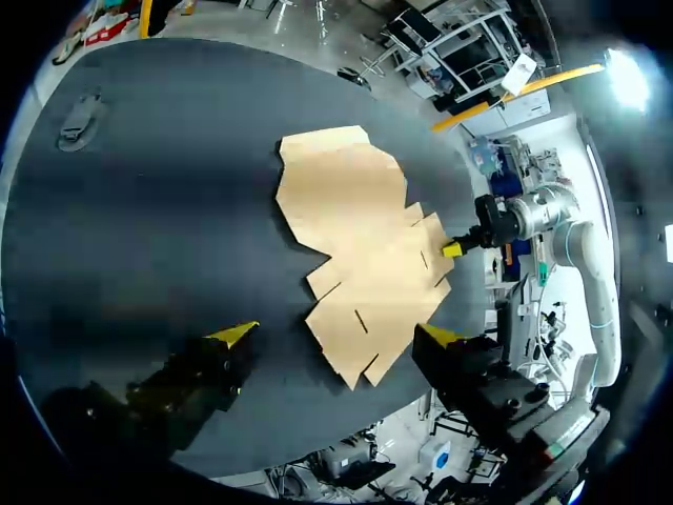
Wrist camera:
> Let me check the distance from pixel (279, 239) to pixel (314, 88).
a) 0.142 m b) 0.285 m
b
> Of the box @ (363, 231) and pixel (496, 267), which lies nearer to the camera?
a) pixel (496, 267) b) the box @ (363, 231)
b
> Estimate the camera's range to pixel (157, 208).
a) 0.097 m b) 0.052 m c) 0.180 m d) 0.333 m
c
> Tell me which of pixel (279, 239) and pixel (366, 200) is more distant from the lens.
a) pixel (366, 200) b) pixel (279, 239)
a
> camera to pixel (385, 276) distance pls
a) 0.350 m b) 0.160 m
a
